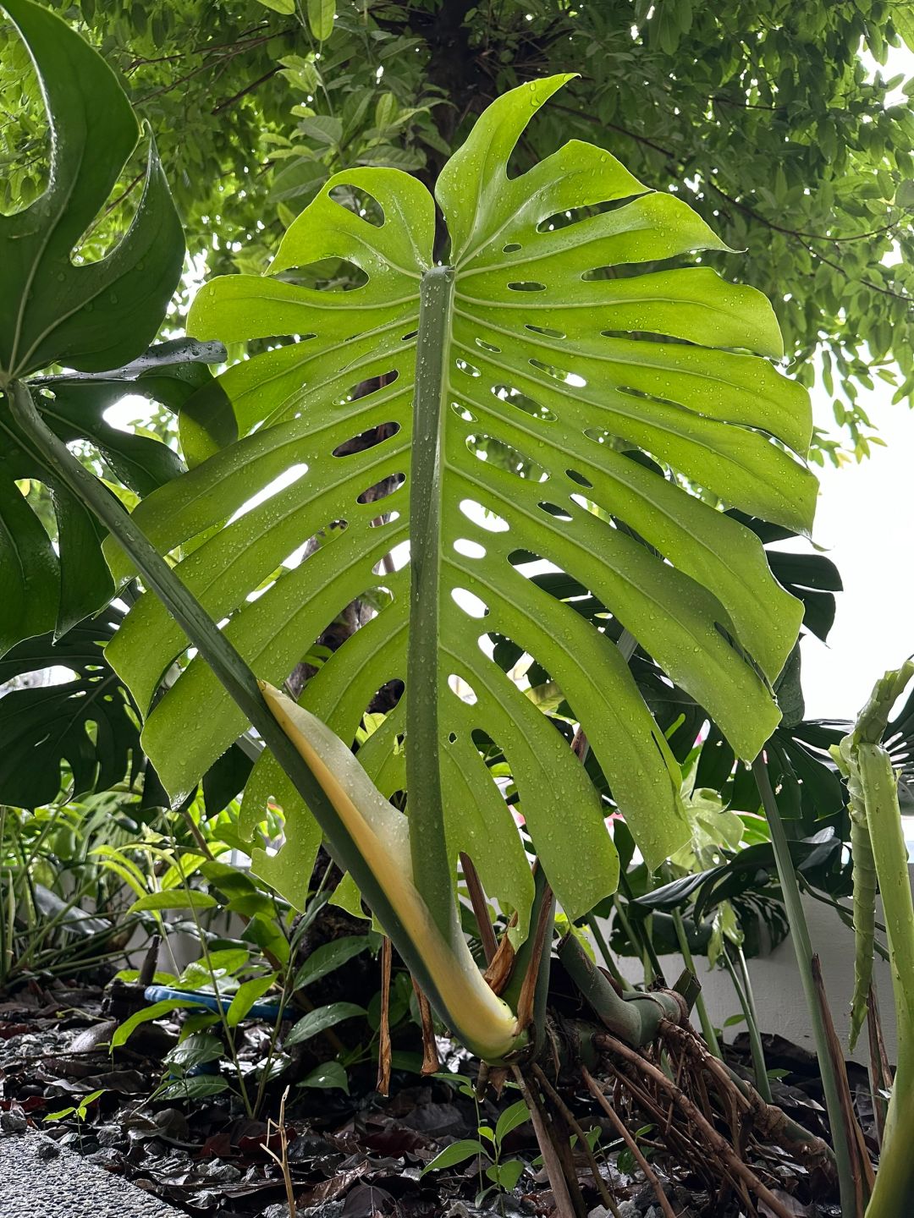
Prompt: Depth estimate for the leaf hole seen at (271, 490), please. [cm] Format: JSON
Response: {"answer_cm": 100.4}

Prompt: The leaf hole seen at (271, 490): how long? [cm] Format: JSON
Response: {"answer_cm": 7.2}

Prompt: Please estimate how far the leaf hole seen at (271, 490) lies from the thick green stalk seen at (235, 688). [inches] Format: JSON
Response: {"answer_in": 11.6}

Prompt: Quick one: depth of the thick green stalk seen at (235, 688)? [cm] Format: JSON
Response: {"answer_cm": 74.4}

